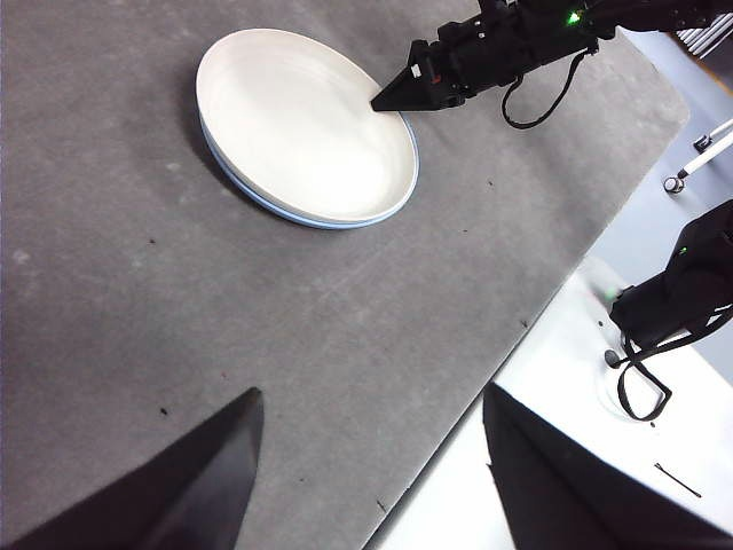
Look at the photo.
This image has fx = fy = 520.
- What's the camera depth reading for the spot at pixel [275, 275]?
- 40.7cm.
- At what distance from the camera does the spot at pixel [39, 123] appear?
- 37.7cm.
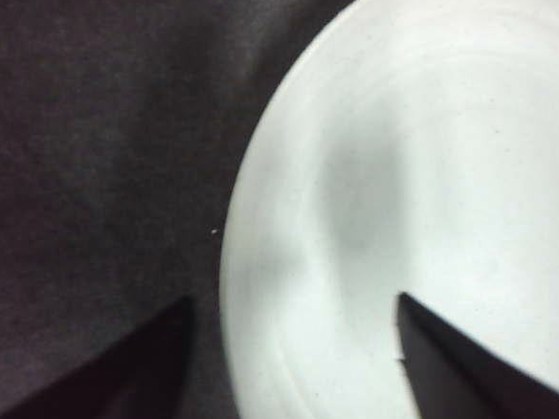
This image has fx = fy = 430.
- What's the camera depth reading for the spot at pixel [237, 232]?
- 12.1cm.
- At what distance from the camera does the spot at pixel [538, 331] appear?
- 16.6cm.
